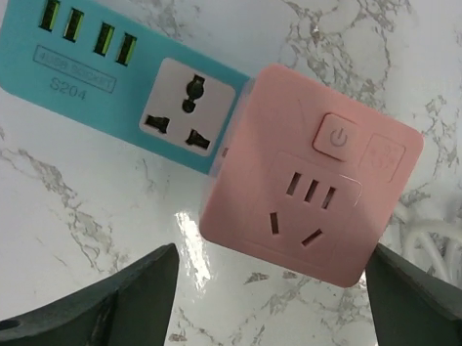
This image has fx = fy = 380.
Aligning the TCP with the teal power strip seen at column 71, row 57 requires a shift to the left.
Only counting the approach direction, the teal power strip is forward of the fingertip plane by 0.066 m.
